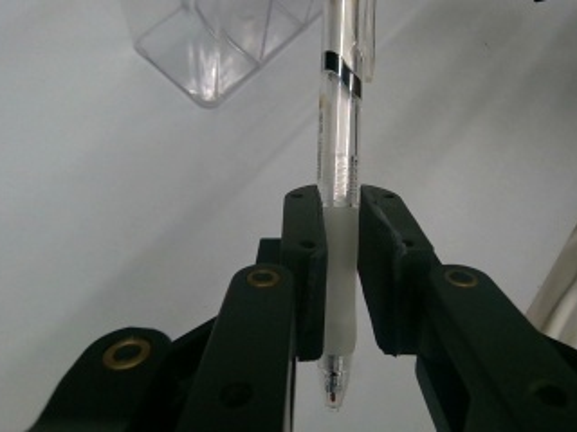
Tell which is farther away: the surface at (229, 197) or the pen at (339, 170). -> The surface at (229, 197)
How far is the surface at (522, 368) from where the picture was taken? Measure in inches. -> About 2.0 inches
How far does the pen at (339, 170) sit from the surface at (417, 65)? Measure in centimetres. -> About 19.4 centimetres
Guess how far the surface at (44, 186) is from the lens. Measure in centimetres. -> About 19.6 centimetres
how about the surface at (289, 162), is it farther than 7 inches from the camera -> Yes
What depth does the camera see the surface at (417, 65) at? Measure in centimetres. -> About 25.2 centimetres
